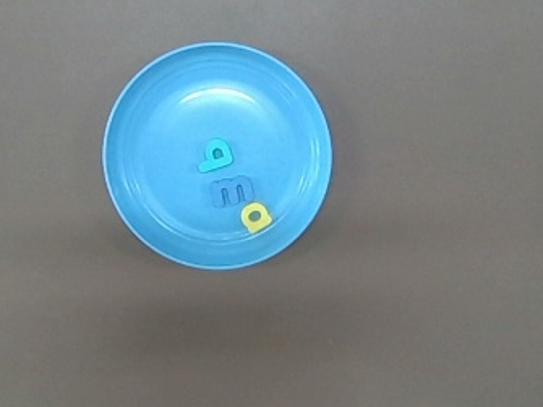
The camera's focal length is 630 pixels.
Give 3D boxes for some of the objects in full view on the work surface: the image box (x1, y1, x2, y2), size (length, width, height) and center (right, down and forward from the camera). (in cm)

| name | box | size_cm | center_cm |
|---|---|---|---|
| blue plate | [104, 42, 332, 269] | [19.2, 19.1, 2.0] | [-4.7, -4.1, 55.4] |

